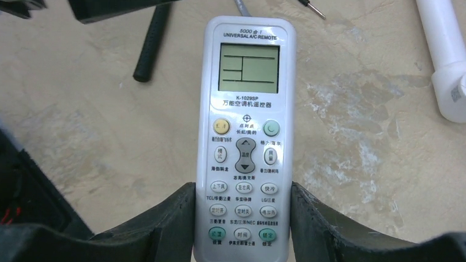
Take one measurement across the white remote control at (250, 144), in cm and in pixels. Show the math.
True size ≈ 4.7 cm
Edge pixels: (198, 142), (292, 146)
Apparent size = √((292 − 198)² + (146 − 142)²) = 94 px
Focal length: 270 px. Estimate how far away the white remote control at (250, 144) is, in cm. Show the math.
Distance = focal length × true size ÷ apparent size = 270 × 4.7 ÷ 94 = 13.5 cm
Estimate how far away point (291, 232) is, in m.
0.137
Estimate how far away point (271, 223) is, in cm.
13.1
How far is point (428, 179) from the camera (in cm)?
23.1
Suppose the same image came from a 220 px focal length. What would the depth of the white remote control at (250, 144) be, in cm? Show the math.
Distance = focal length × true size ÷ apparent size = 220 × 4.7 ÷ 94 = 11.0 cm
